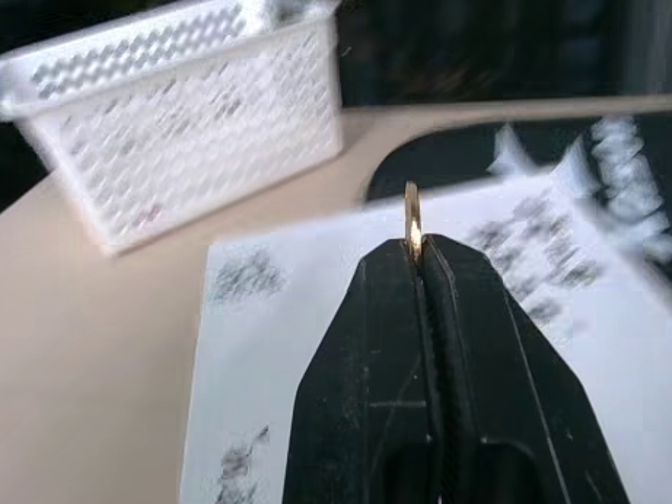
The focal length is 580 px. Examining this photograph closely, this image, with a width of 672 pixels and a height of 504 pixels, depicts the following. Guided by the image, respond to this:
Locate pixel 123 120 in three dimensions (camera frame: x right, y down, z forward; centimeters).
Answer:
(-14.3, -8.9, 38.9)

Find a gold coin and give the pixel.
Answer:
(410, 220)

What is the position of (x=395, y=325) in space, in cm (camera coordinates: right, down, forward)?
(0.7, 0.9, 7.0)

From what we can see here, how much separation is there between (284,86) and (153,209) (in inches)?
5.26

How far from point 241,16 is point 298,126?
0.481 ft

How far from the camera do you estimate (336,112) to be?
45.4 cm

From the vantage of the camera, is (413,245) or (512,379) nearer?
(512,379)

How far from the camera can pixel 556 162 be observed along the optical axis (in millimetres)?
419

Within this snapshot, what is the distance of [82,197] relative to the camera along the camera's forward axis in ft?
1.329

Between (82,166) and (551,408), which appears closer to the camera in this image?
(551,408)

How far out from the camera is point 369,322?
0.071m

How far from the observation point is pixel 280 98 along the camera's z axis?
1.395 ft

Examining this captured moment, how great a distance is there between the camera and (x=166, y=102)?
0.395 meters

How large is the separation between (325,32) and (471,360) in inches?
15.20

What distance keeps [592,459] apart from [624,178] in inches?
14.74

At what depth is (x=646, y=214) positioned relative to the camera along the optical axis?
0.350m

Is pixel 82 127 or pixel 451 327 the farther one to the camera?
pixel 82 127

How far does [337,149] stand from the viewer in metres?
0.475
